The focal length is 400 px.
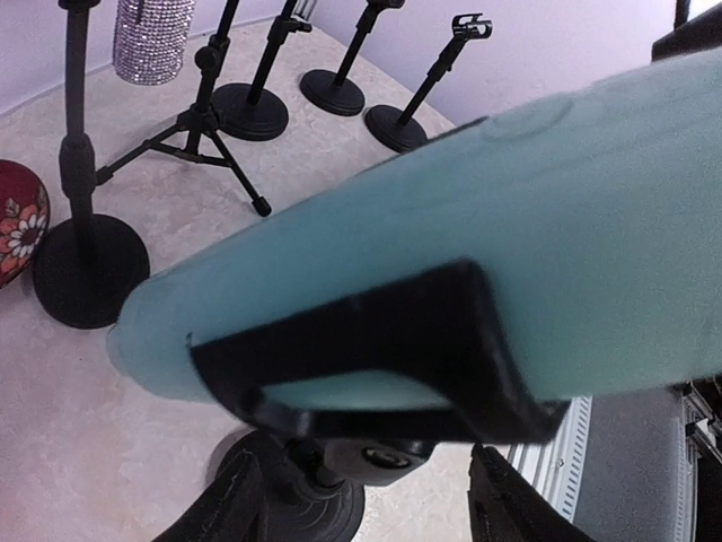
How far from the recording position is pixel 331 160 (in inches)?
20.34

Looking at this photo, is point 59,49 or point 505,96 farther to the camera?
point 505,96

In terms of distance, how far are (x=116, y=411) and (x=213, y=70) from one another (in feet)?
0.967

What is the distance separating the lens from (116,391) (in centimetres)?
25.8

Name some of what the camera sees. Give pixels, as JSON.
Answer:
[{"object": "teal microphone", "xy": [474, 238]}]

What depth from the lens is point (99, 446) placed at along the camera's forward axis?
9.06 inches

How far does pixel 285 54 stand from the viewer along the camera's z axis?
626mm

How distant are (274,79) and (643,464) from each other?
0.869 metres

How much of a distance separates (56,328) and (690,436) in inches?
42.71

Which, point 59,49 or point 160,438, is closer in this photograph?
point 160,438

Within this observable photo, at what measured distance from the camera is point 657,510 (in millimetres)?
450

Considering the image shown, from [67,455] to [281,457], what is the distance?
0.168m

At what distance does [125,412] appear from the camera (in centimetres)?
25.4

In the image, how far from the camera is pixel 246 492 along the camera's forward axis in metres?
0.079

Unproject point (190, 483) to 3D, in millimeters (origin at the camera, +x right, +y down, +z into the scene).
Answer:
(-128, 158, 249)

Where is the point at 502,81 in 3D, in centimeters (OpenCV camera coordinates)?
(29.2, -39.4, 73.1)

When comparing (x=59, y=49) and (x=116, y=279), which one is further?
(x=59, y=49)

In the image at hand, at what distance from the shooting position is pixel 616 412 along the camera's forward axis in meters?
0.523
